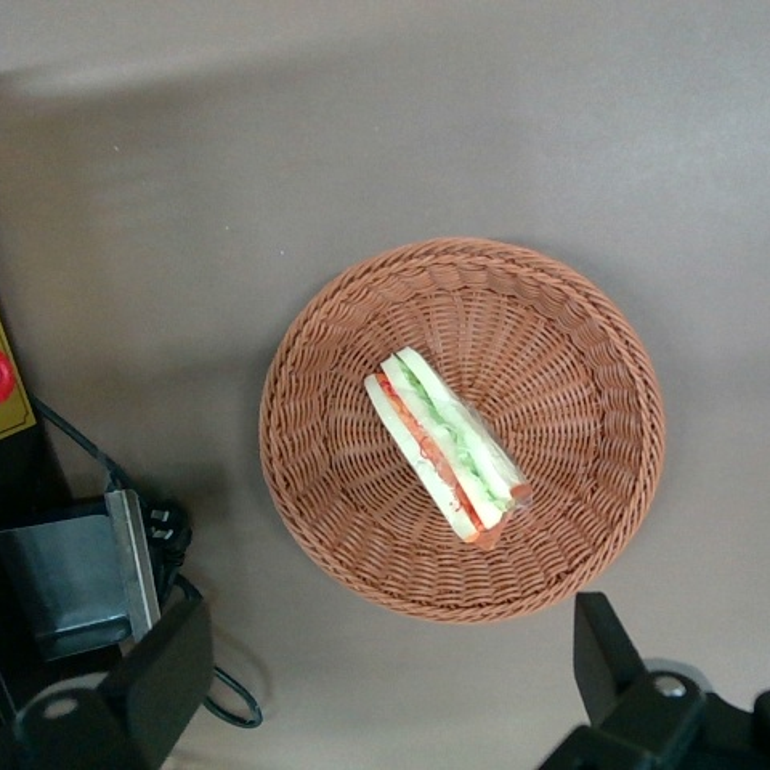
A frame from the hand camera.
[INFO] width of the basket located at 595,361: 29.1 centimeters
[INFO] the sandwich located at 445,443 camera depth: 41.7 centimeters
[INFO] camera depth of the basket located at 595,361: 47.3 centimeters
